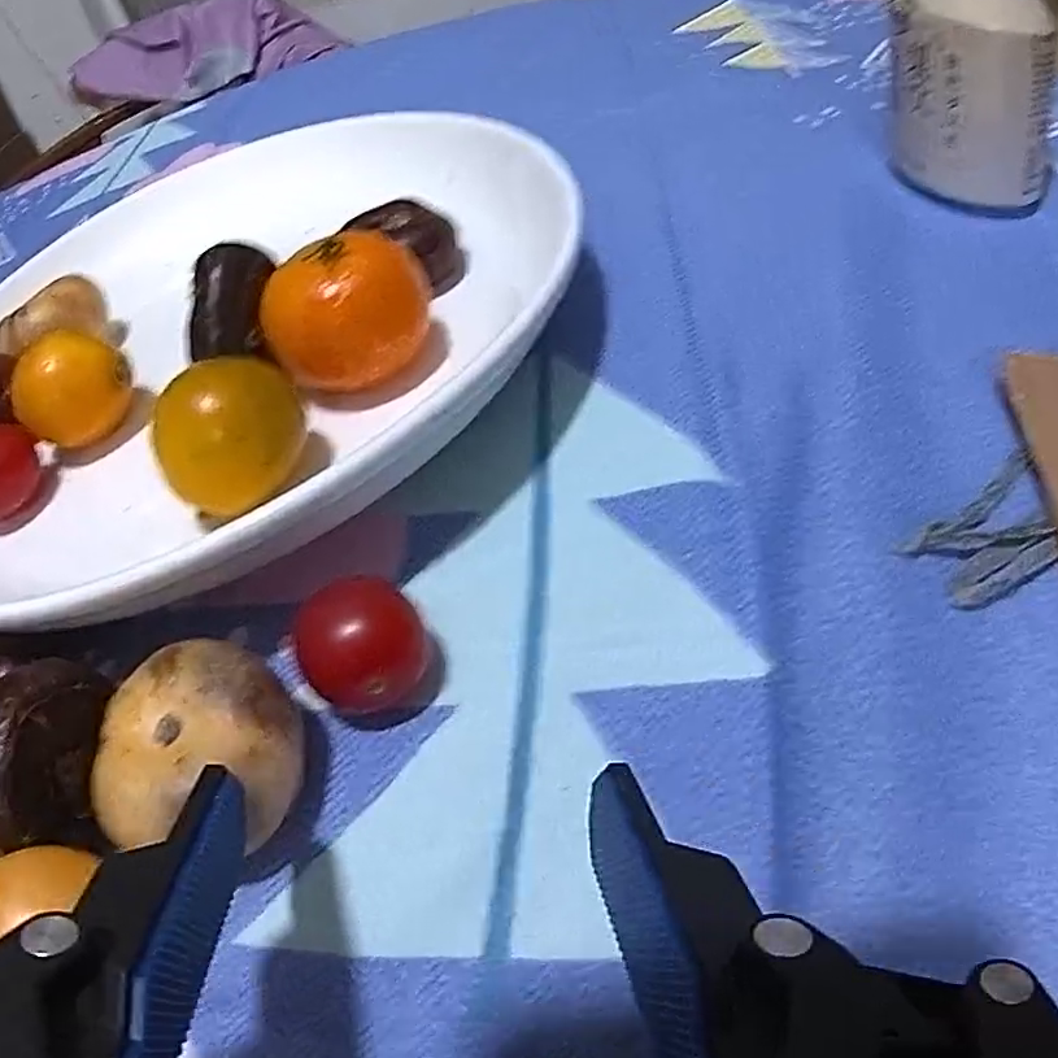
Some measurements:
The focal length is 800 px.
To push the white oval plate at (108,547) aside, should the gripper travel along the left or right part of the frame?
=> left
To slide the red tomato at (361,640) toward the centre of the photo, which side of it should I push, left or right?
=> left
